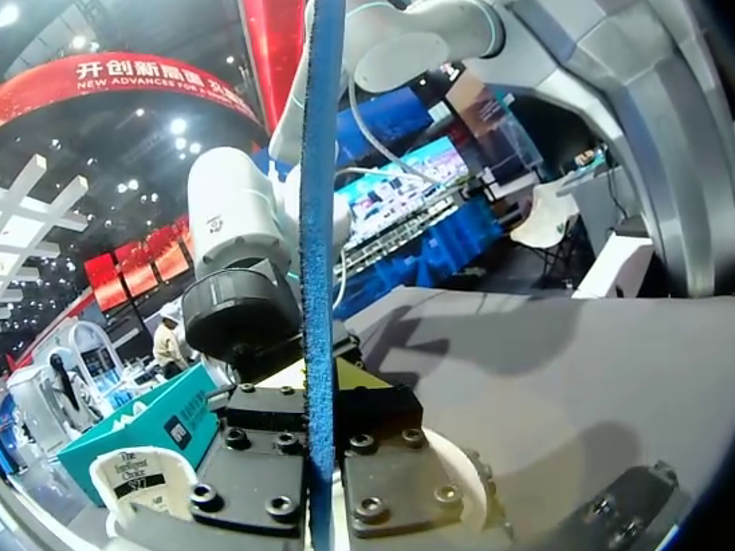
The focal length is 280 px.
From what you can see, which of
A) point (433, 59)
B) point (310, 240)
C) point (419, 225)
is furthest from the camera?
point (419, 225)

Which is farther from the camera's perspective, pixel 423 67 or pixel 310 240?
pixel 423 67

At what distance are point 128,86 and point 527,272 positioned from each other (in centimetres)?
503.7

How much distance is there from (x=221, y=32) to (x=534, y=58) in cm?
497.7

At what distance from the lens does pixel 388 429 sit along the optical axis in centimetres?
7.4

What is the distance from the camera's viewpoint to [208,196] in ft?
0.805

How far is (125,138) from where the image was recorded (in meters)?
3.165

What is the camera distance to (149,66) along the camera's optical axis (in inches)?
86.94

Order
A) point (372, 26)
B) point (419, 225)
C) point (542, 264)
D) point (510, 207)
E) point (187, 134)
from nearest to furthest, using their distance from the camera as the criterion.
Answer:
point (372, 26), point (542, 264), point (419, 225), point (510, 207), point (187, 134)

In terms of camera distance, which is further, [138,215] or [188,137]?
[138,215]

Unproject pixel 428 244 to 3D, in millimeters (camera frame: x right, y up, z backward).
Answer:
(692, 341, -3153)

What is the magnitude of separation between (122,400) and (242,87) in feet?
20.771

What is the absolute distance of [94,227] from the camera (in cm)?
422.6

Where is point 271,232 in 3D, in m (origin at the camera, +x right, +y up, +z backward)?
(-0.085, 0.038, -0.241)

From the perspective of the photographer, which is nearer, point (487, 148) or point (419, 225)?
point (419, 225)

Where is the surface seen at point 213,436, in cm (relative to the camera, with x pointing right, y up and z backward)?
(-30.5, -34.4, -45.9)

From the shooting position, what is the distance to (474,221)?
10.722 feet

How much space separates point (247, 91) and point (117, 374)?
19.963 feet

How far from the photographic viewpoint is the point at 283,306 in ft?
0.588

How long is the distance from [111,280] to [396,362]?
7.681m

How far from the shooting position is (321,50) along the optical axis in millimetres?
58

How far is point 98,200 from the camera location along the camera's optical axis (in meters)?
3.765

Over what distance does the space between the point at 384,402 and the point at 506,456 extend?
0.570 ft
